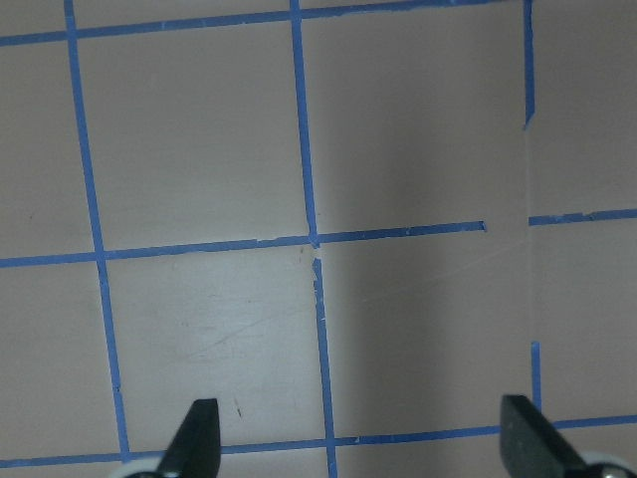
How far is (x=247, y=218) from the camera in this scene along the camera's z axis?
0.509m

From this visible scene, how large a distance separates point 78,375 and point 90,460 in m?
0.104

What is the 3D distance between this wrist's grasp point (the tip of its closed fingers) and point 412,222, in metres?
0.367

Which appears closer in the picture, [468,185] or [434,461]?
[468,185]

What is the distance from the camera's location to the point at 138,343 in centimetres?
52.6

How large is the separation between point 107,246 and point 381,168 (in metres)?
0.315

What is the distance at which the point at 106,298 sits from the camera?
52.0 centimetres

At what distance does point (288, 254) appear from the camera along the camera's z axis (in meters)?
0.513

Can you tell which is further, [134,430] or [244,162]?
[134,430]

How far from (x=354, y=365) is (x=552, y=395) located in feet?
0.755

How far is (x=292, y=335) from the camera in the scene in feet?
1.717

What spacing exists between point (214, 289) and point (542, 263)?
367mm

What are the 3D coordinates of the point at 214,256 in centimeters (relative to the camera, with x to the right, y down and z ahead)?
(-11.9, 1.7, 51.4)

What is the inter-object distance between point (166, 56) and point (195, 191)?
0.146 m

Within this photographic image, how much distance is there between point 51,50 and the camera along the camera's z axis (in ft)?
1.611

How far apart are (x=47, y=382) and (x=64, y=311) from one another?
0.089 metres

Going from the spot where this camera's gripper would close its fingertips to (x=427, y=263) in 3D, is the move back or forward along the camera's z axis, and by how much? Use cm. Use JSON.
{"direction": "forward", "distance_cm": 35.3}

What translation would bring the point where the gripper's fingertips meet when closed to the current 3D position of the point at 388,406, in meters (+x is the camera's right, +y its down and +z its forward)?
(0.065, 0.134, 0.372)

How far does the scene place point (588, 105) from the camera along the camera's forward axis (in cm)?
49.3

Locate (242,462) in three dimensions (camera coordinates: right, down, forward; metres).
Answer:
(-0.092, 0.260, 0.540)

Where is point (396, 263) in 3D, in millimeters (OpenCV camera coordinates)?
(84, 25, 513)

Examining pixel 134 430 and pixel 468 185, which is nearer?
pixel 468 185

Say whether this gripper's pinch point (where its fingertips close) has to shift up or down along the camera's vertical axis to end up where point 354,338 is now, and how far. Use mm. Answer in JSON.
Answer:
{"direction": "down", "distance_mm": 53}

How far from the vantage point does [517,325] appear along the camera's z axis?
52.0 centimetres

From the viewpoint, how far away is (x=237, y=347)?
52.6 cm
